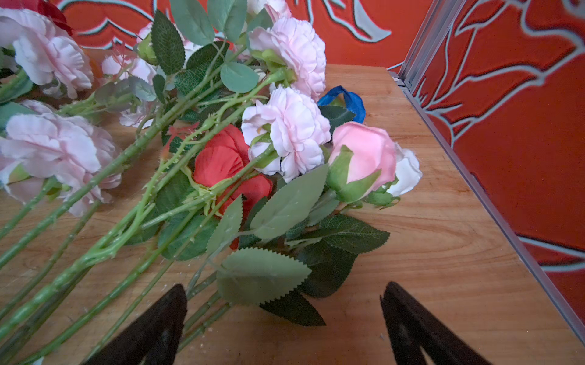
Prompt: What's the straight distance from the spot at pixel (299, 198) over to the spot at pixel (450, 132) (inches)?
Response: About 14.3 in

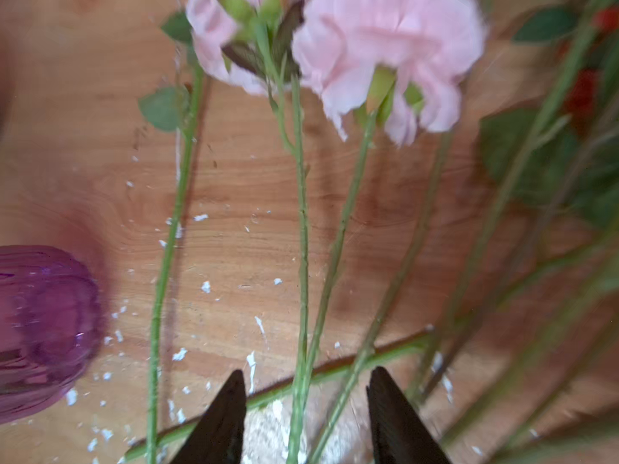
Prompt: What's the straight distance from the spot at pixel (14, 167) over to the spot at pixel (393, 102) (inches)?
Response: About 13.4 in

